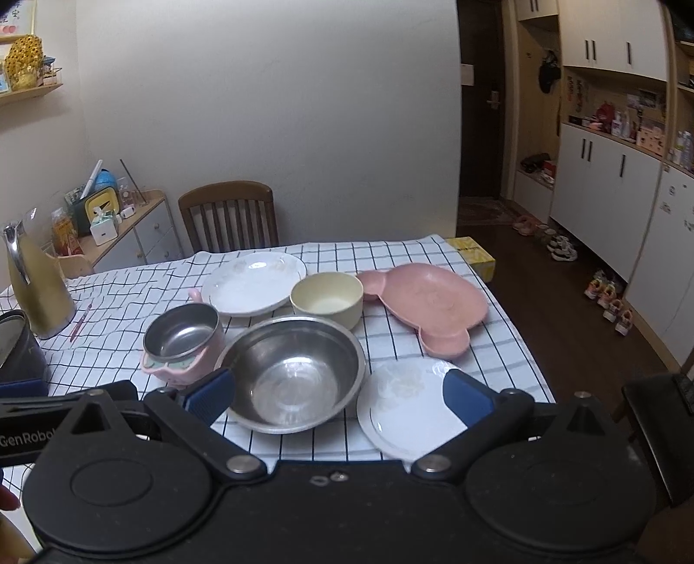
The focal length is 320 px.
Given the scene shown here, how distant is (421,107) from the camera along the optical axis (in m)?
1.10

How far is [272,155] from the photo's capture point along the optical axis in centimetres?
118.9

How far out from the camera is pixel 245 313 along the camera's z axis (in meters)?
0.51

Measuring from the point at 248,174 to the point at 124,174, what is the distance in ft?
1.96

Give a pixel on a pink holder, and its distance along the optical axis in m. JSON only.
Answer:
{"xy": [184, 341], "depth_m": 0.462}

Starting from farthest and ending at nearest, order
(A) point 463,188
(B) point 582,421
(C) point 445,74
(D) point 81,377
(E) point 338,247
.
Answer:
(A) point 463,188 → (C) point 445,74 → (E) point 338,247 → (D) point 81,377 → (B) point 582,421

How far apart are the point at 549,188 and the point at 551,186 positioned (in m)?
0.02

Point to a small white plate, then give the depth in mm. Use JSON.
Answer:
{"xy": [407, 408], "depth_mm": 376}

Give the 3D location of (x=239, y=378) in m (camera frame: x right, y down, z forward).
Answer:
(-0.135, 0.111, 0.407)

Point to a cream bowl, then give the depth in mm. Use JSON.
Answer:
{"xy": [328, 297], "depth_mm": 553}

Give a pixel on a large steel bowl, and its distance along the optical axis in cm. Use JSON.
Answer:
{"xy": [295, 372], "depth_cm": 44.0}

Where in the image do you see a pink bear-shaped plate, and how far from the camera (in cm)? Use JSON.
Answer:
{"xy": [429, 303], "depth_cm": 53.7}

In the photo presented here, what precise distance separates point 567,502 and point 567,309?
6.548 feet

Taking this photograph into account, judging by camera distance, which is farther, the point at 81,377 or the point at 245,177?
the point at 245,177

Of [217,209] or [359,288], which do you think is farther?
[217,209]

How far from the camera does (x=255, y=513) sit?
43mm

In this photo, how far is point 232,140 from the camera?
114.0cm

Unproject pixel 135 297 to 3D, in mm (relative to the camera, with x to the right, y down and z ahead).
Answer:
(-468, 4, 628)

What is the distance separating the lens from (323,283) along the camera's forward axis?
21.36 inches

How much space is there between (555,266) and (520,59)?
1.88 metres

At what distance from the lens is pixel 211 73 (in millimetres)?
964

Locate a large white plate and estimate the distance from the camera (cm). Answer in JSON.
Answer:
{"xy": [254, 282], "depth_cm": 63.6}

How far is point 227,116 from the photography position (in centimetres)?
107.6
